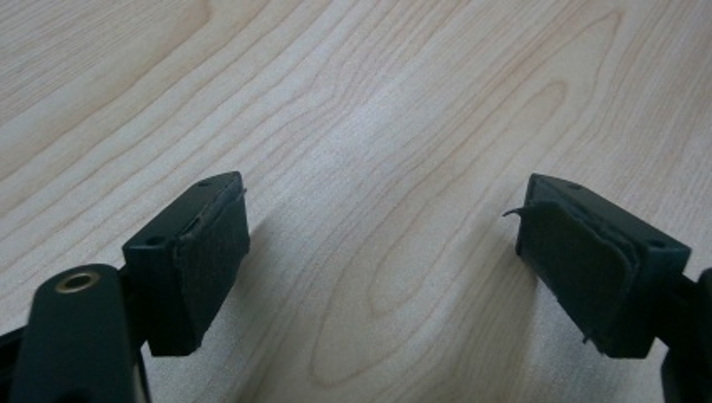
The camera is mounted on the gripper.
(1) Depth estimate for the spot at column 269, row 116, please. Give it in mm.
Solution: Close to 122 mm.
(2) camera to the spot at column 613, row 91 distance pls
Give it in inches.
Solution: Around 5.1 in.
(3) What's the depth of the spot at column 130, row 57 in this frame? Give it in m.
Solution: 0.133 m.
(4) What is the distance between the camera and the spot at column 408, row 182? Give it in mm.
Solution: Approximately 112 mm.
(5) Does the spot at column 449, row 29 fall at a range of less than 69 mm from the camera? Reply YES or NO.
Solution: NO.
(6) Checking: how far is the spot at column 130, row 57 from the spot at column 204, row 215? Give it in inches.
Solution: Roughly 3.8 in.
